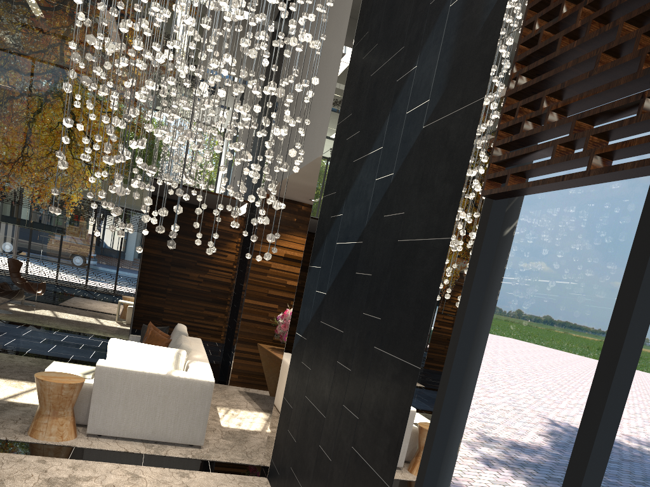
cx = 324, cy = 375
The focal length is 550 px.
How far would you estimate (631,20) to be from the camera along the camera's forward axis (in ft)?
4.40

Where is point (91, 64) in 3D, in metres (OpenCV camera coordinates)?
(-3.05, -4.05, 7.15)

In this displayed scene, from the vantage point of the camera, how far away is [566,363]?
151 cm

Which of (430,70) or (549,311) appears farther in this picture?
(430,70)

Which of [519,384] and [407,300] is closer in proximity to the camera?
[519,384]

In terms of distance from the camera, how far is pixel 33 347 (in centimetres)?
792

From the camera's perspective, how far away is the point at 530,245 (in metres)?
1.75

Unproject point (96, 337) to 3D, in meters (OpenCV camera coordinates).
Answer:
(-3.64, -0.60, 8.74)

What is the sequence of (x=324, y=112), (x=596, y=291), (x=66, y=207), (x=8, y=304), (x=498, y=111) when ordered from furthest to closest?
1. (x=8, y=304)
2. (x=66, y=207)
3. (x=324, y=112)
4. (x=498, y=111)
5. (x=596, y=291)

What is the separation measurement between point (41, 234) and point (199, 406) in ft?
16.6

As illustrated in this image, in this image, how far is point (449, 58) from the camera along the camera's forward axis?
254 centimetres

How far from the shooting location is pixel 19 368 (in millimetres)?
6637

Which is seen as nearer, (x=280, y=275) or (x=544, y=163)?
(x=544, y=163)

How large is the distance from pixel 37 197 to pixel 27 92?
4.24 ft

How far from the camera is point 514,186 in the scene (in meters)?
1.69

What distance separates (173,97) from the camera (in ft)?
9.99

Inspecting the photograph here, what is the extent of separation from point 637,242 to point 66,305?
8697 mm

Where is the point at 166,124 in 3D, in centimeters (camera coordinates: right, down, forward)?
(-242, -382, 835)

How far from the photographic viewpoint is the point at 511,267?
1825 millimetres

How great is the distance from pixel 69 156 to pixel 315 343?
5.44 m

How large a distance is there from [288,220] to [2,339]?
14.9 feet

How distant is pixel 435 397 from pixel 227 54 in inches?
77.7

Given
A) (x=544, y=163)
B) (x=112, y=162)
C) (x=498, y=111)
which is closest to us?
(x=544, y=163)
